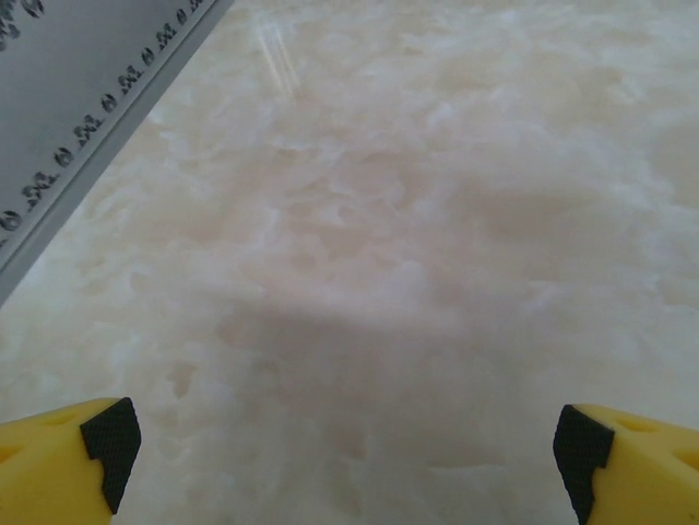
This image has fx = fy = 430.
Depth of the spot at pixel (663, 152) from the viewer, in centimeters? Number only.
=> 17.5
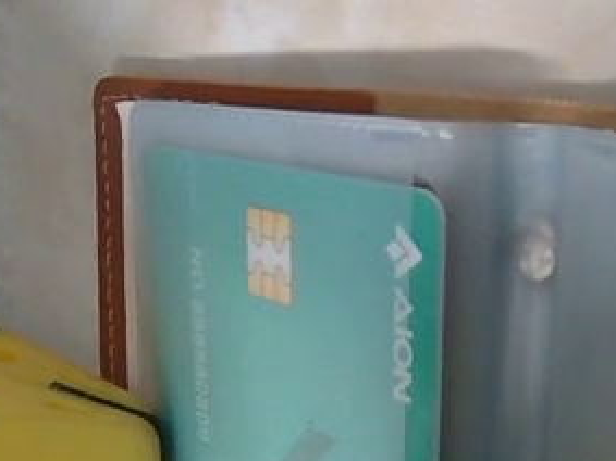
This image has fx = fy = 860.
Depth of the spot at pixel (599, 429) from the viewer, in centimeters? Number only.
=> 8.3
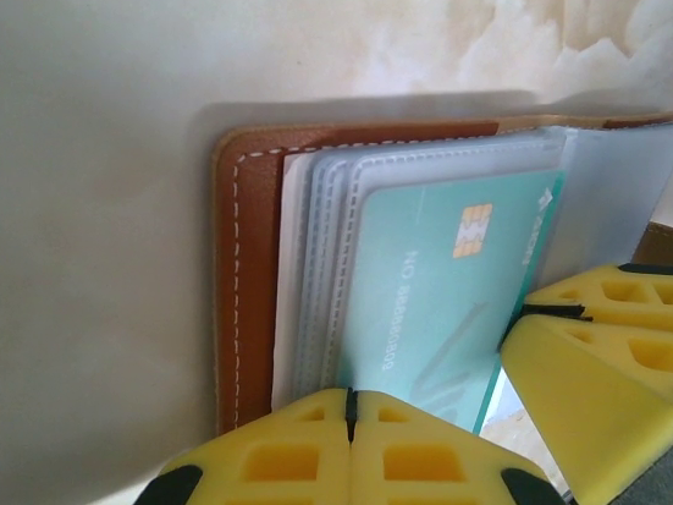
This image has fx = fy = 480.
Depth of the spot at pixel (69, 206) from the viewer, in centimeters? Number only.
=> 5.9
